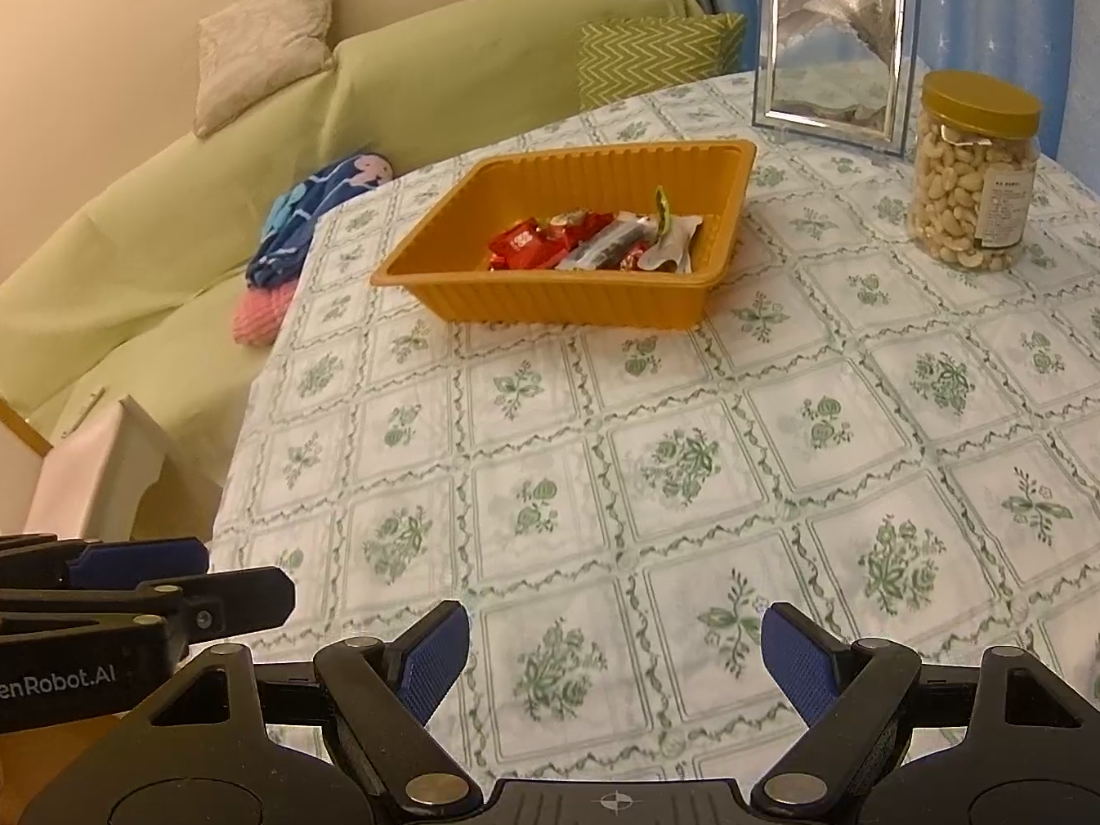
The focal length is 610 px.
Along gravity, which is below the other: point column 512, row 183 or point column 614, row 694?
point column 614, row 694
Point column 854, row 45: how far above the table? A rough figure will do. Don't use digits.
one hundred thirteen millimetres
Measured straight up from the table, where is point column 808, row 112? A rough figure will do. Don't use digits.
thirty-six millimetres
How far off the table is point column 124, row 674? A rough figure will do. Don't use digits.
one hundred ninety-two millimetres
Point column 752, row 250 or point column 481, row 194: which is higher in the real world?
point column 481, row 194
